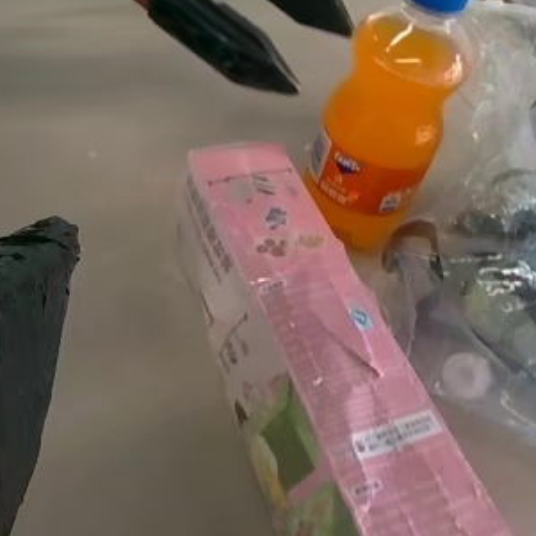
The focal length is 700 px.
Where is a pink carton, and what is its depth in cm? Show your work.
Pixel: (344, 435)
Edges: (252, 459), (412, 365)
Size in the image = sqrt((412 - 252)^2 + (459 - 365)^2) = 186 px
Real size ≈ 6.8 cm
Distance = focal length * real size / size in the image = 700 * 6.8 / 186 = 25.6 cm
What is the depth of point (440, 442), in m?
0.235
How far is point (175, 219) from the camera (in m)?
0.362
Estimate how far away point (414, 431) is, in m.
0.237
